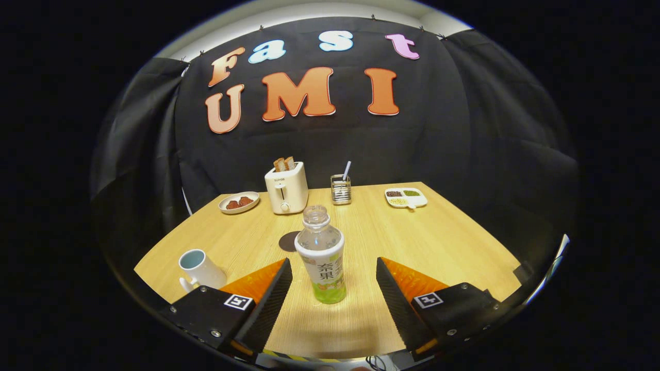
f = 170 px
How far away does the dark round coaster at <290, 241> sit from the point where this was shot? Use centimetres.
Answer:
39.1 centimetres
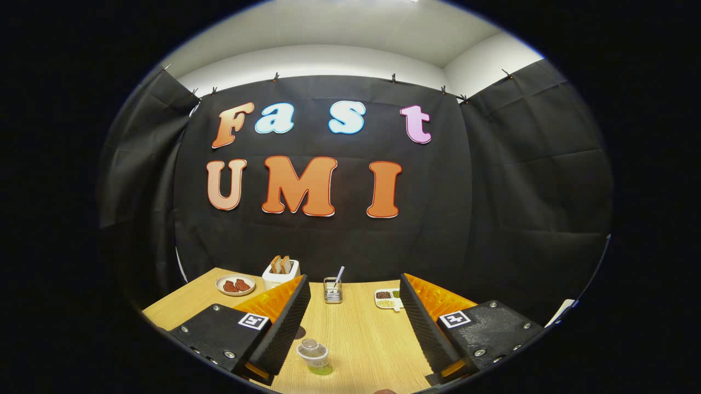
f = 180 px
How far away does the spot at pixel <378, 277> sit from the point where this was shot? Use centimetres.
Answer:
78.1 centimetres
